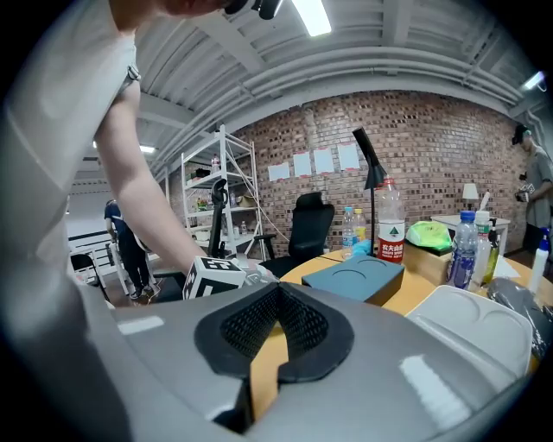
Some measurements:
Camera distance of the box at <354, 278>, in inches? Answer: 10.5 in, roughly.
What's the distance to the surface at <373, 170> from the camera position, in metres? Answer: About 0.416 m.
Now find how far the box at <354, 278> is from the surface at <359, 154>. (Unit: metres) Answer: Estimated: 1.419 m.
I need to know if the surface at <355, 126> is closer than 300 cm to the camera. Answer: yes
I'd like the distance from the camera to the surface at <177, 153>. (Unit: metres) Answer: Around 2.348 m.
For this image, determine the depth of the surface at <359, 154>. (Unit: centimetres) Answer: Its depth is about 117.1 cm.
